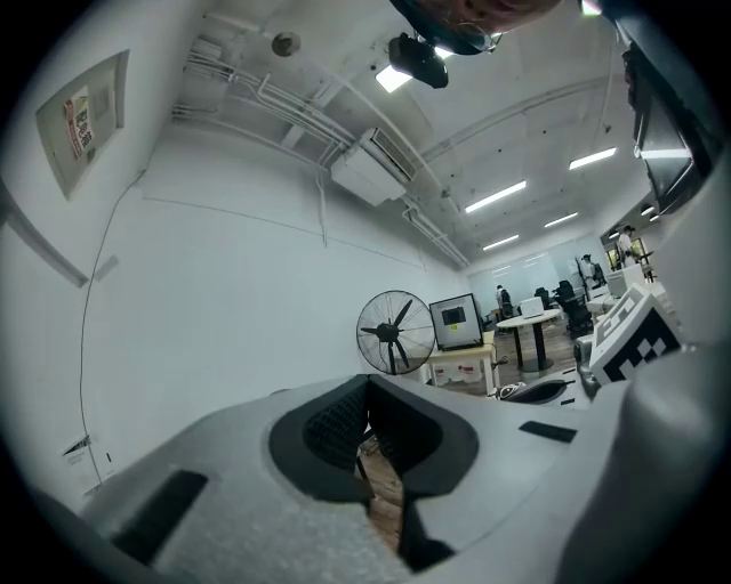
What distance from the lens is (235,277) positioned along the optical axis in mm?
1051

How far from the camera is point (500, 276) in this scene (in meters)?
5.32

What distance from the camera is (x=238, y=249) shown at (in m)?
1.10

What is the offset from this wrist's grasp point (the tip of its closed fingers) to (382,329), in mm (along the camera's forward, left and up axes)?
(1276, -121, -250)

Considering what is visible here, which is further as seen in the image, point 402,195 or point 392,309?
point 402,195

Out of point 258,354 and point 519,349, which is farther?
point 519,349

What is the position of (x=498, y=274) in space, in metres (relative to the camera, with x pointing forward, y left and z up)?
(5.384, -4.825, 0.650)

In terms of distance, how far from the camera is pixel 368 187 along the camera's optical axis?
2.07 m

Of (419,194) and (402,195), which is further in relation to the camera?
(419,194)

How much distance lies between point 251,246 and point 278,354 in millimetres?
850

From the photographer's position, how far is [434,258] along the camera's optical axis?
4546mm

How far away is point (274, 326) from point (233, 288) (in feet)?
1.33

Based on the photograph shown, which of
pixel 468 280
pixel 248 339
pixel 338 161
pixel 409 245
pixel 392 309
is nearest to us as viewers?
pixel 248 339

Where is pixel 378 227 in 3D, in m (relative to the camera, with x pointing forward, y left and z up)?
(2.730, -0.204, 1.065)

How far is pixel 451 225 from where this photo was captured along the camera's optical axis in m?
4.92

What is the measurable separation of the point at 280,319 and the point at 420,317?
117.2 centimetres

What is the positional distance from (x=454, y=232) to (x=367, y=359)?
5.43 meters

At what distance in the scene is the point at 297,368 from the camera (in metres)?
1.20

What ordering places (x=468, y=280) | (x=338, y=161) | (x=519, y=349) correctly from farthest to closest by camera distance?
(x=468, y=280), (x=519, y=349), (x=338, y=161)

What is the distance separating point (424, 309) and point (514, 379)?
6.117ft

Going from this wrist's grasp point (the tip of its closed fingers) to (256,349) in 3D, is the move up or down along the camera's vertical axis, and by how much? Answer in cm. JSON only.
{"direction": "down", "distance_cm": 34.2}

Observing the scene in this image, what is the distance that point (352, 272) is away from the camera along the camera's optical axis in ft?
6.44

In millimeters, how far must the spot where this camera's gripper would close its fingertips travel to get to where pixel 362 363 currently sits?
1718

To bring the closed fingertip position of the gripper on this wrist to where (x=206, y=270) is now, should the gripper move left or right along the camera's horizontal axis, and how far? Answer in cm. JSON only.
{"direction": "left", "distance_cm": 107.6}

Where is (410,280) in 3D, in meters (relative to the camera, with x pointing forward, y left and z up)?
(3.020, -0.793, 0.216)

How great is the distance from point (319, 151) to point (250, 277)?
200.8 centimetres

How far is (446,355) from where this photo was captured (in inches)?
56.04
